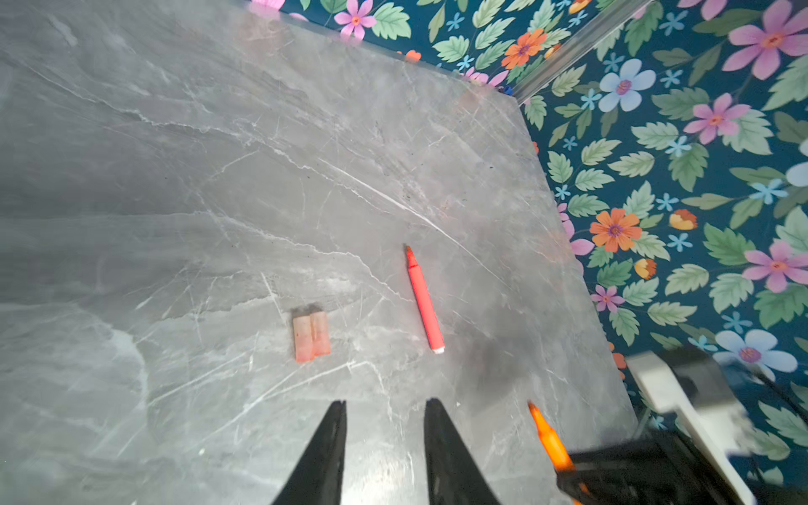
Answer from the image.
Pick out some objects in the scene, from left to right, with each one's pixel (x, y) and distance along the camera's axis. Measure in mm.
- pink rectangular block: [302, 325], 250 mm
- pink rectangular block: [320, 336], 257 mm
- red marker: [435, 338], 327 mm

